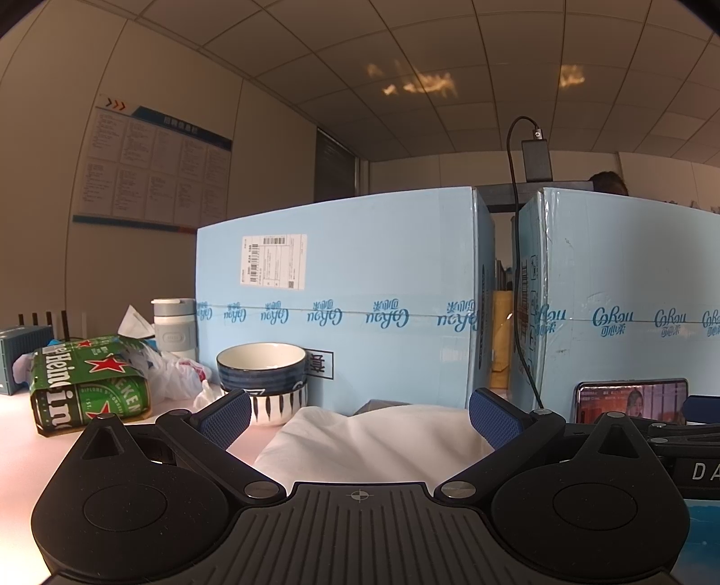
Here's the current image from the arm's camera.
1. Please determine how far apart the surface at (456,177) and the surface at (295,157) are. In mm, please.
Close to 1992 mm.
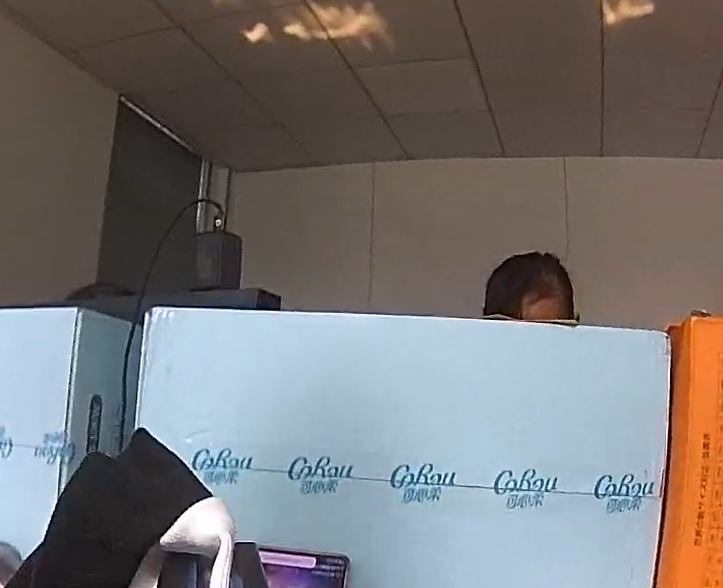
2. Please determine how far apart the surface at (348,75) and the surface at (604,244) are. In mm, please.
Close to 1705 mm.
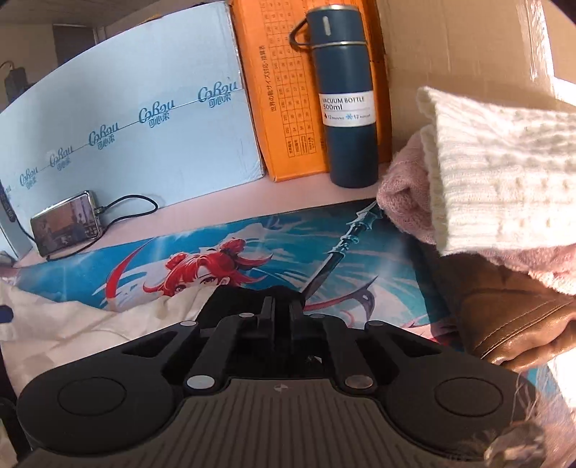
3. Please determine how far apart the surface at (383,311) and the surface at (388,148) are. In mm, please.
Close to 253 mm.
